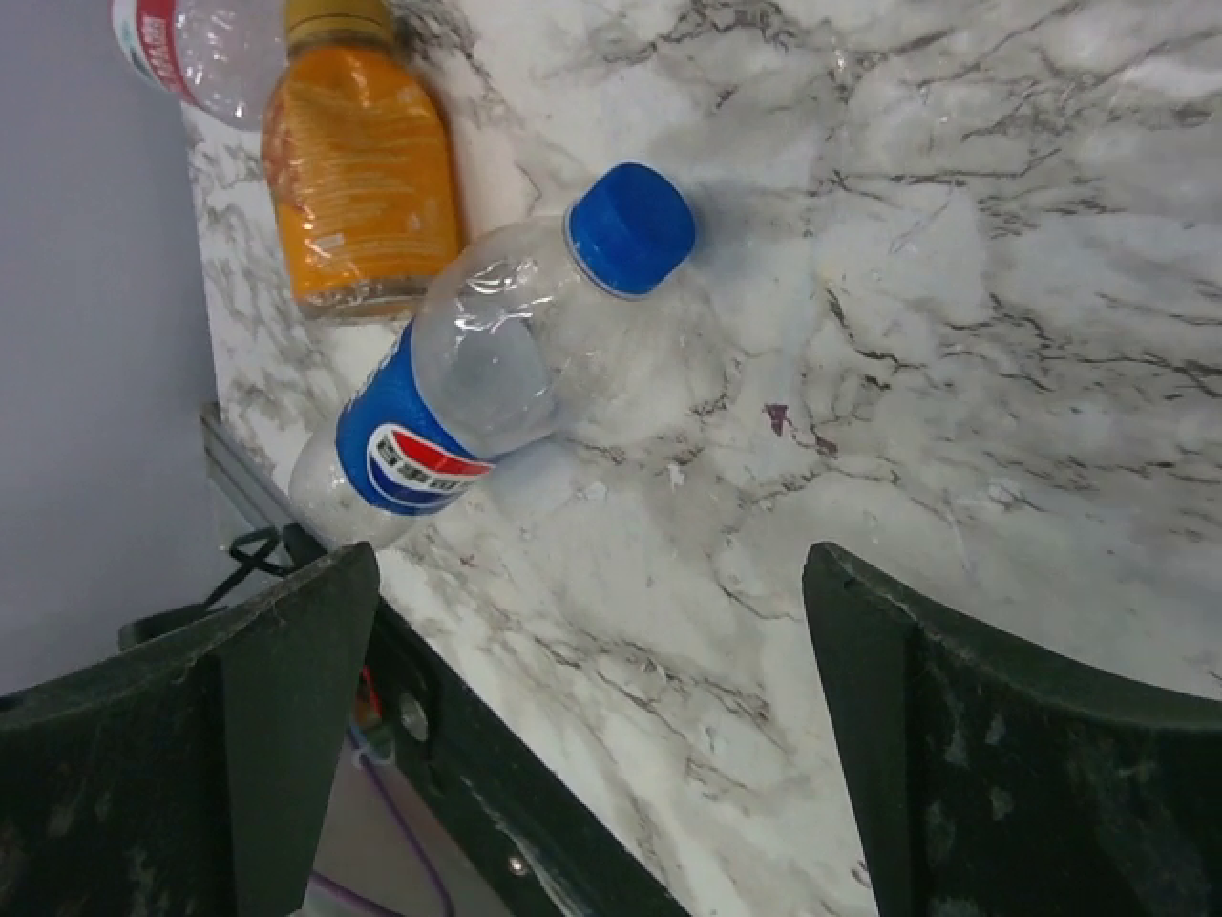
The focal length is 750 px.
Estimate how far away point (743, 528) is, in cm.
22.6
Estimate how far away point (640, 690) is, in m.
0.28
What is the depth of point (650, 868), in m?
0.30
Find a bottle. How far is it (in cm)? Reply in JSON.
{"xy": [524, 335], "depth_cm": 23.0}
